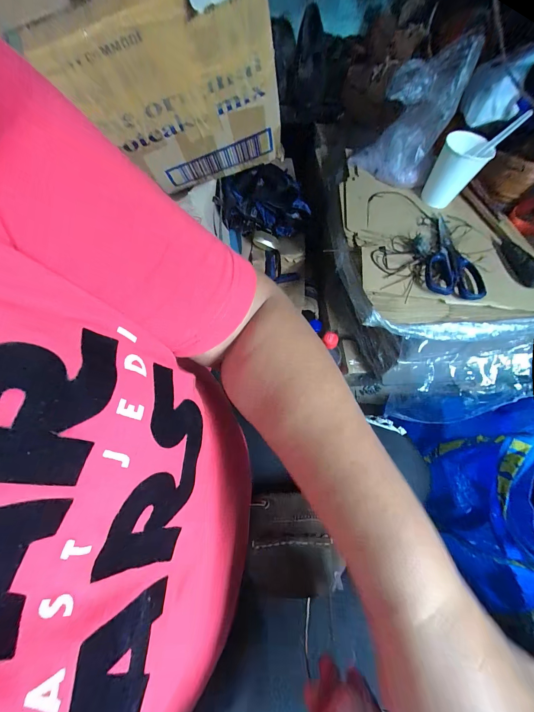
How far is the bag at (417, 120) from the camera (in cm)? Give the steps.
Edges: (466, 34), (388, 185)
True span ≈ 27.1 cm
Apparent span = √((466 - 388)² + (185 - 34)²) = 170 px
Focal length ≈ 270 px
Distance from the camera = focal length · true span / apparent span = 270 · 27.1 / 170 = 43.0 cm
